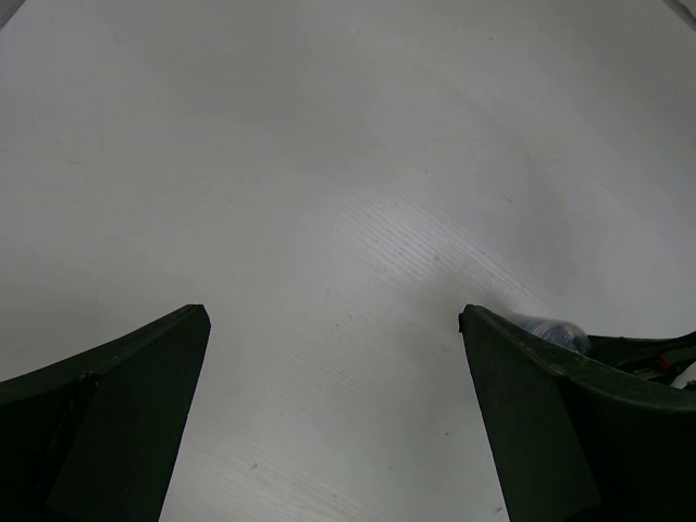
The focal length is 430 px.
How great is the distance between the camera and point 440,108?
1.226 ft

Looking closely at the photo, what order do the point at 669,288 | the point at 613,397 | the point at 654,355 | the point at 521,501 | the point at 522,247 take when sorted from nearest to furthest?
1. the point at 613,397
2. the point at 521,501
3. the point at 654,355
4. the point at 522,247
5. the point at 669,288

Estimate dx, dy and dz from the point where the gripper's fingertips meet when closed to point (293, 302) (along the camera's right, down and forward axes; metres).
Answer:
(-0.041, 0.012, 0.193)

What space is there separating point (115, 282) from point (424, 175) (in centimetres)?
26.1

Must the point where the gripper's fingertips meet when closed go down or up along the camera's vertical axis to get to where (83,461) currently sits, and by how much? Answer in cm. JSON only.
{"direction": "down", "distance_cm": 2.1}

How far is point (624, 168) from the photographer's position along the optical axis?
0.415 metres

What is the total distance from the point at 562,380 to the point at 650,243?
0.428 meters

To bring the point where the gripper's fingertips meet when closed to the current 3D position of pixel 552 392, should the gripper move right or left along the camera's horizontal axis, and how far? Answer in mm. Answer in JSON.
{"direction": "right", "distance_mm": 46}

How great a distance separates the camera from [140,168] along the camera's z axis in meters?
0.320

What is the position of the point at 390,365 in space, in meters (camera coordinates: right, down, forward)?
(0.034, 0.083, 0.360)

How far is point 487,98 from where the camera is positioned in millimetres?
384

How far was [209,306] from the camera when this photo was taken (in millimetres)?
329

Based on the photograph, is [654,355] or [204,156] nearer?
[654,355]

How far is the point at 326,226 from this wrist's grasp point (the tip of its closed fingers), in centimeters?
20.6

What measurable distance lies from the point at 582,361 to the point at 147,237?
30.9 centimetres

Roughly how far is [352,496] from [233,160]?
0.953 feet

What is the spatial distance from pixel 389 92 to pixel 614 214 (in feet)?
0.818

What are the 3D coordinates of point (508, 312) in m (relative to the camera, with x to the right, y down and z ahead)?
(0.142, 0.041, 0.385)

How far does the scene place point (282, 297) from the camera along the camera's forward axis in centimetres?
34.1

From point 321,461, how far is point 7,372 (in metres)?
0.240

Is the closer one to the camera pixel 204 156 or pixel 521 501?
pixel 521 501

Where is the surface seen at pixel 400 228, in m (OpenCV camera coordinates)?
(0.042, -0.033, 0.364)

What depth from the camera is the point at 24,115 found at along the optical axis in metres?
0.303

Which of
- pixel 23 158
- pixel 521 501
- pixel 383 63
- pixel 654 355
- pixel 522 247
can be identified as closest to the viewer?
pixel 521 501

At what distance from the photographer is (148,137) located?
0.321 m

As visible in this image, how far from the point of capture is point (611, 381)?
80 mm

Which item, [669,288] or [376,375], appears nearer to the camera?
[376,375]
